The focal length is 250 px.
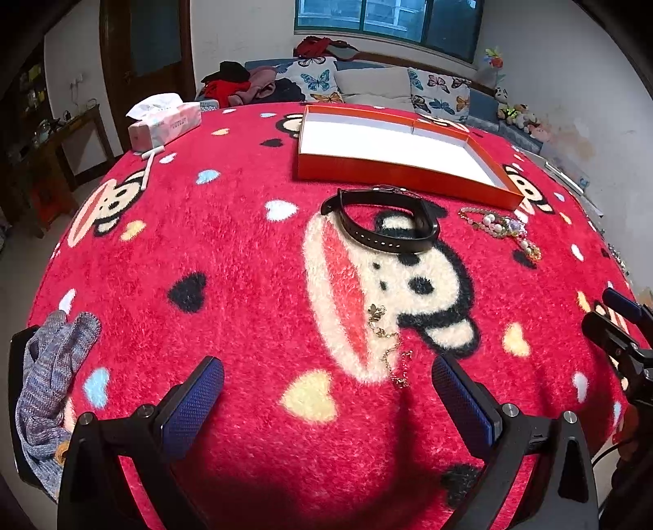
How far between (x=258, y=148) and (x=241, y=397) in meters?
0.300

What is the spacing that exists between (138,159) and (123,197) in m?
0.124

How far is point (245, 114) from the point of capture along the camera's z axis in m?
0.393

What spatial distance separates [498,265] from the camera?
0.198m

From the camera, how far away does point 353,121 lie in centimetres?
34.7

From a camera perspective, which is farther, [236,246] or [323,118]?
[323,118]

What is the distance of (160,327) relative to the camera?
0.467 ft

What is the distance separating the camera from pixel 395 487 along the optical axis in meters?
0.098

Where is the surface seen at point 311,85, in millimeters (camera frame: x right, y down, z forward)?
(-107, -1345, 1306)

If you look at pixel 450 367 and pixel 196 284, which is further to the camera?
pixel 196 284

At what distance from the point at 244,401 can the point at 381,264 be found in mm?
133

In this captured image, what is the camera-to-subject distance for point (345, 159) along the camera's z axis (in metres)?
0.224

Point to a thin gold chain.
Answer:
[388,350]

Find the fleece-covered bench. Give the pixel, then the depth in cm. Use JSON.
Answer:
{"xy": [244, 244], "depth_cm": 18.9}

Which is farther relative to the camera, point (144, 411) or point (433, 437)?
point (433, 437)

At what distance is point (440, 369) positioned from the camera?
10.2 cm

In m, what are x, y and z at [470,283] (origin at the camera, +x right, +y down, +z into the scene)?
(0.117, 0.000, 0.181)

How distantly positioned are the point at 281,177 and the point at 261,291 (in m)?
0.145

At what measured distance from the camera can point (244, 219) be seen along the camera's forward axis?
0.207 meters
